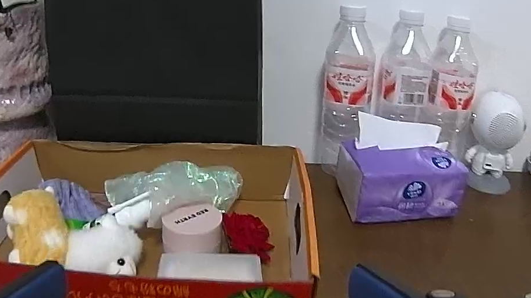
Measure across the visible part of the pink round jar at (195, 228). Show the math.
True size: about 5.4 cm
Edges: (161, 228), (222, 228)
Apparent size = 222 - 161 = 61 px
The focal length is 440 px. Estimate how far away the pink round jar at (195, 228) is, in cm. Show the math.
Depth = focal length * true size / apparent size = 440 * 5.4 / 61 = 39.0 cm
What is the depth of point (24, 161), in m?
0.49
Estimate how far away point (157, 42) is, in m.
0.46
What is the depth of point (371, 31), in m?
0.53
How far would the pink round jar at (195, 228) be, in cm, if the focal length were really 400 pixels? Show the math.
Depth = focal length * true size / apparent size = 400 * 5.4 / 61 = 35.4 cm
